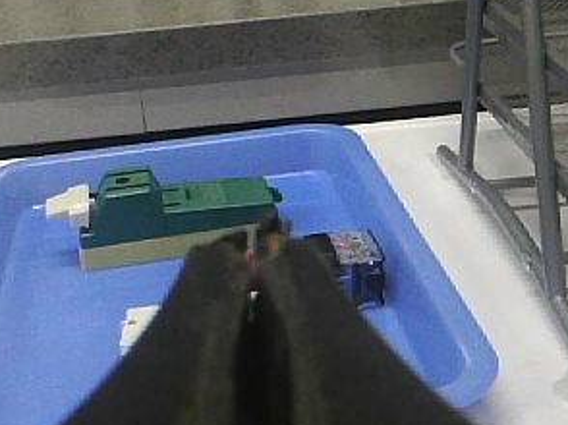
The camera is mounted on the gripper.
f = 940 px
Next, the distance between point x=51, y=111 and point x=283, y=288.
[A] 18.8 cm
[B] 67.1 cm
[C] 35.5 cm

B

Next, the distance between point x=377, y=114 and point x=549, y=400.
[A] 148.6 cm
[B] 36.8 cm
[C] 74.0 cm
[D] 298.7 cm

B

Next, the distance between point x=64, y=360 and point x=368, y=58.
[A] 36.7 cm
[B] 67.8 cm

A

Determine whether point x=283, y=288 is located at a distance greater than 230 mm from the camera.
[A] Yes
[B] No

B

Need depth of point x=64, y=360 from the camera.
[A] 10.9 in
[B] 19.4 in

B

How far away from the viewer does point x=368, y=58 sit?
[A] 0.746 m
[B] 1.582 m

A

